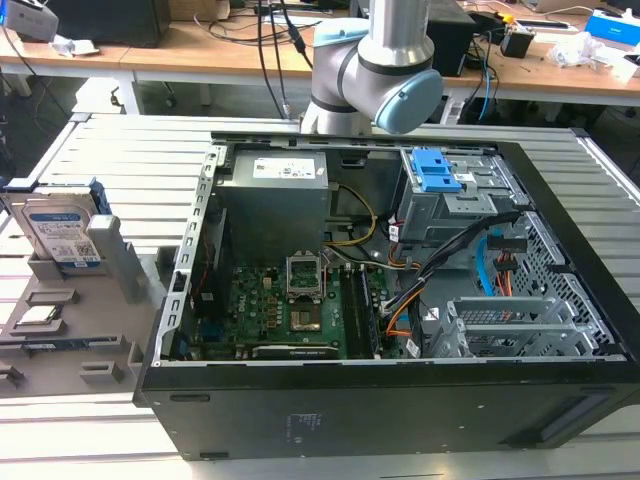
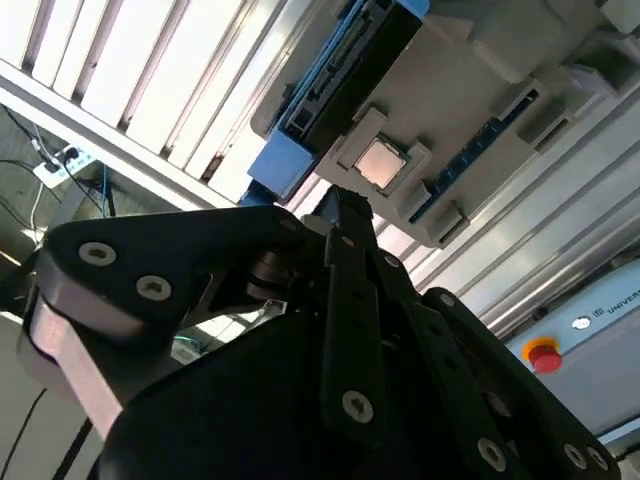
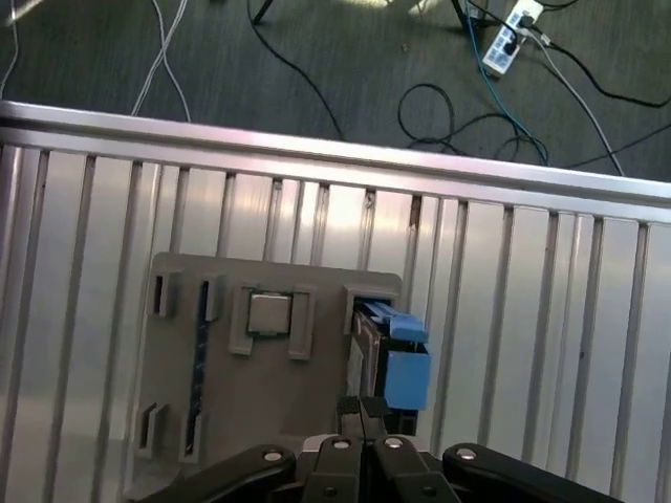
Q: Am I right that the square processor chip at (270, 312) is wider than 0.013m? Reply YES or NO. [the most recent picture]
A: YES
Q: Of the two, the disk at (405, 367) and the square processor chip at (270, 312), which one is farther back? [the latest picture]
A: The square processor chip
